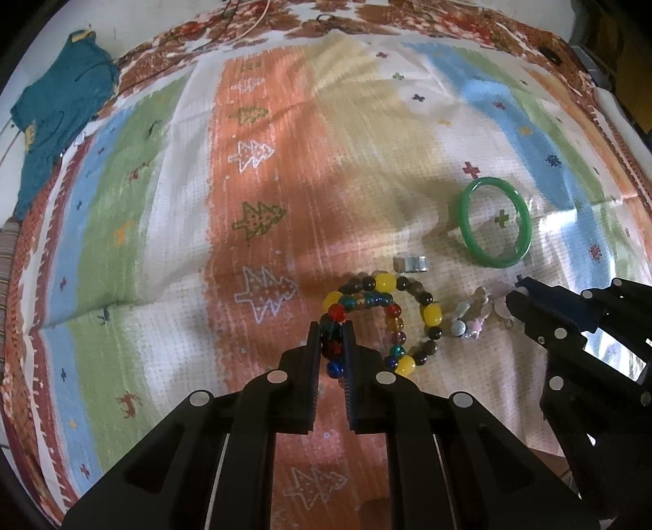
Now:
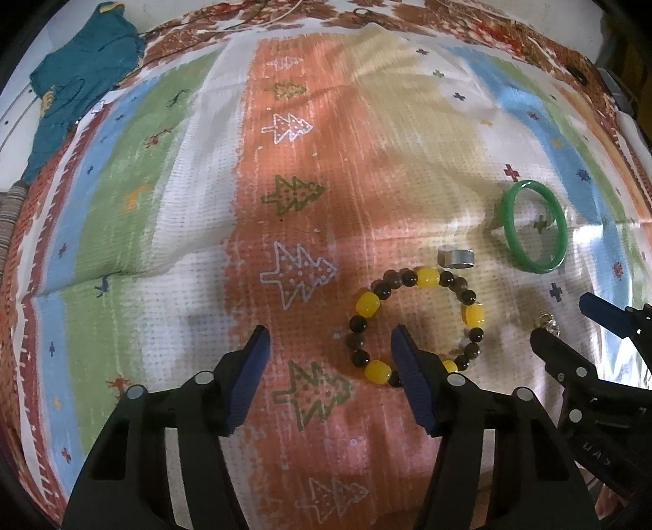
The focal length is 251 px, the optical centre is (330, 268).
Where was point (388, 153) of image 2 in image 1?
[344, 169]
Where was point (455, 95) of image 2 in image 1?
[414, 97]
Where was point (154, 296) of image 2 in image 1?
[149, 321]
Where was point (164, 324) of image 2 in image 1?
[160, 344]
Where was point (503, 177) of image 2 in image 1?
[462, 176]
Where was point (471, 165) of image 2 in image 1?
[427, 169]
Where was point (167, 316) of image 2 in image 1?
[162, 337]
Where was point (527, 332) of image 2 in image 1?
[490, 327]
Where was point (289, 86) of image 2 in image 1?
[252, 110]
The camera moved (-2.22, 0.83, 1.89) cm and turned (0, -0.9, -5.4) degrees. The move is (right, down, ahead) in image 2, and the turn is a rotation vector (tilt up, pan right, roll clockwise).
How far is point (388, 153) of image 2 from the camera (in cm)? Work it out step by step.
In image 1: (344, 169)
Lens distortion: too large to triangulate
Depth: about 17.1 cm
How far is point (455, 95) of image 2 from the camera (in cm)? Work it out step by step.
In image 1: (414, 97)
Lens distortion: too large to triangulate
Depth: about 20.5 cm
